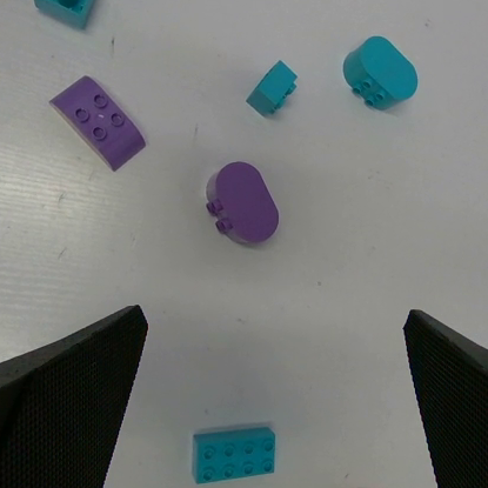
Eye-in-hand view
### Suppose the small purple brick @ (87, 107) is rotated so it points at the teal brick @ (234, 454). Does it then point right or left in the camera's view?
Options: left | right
right

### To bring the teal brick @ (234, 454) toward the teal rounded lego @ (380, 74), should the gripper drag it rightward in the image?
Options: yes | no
yes

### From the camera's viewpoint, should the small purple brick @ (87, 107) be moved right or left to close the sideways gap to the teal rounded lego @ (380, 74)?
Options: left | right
right

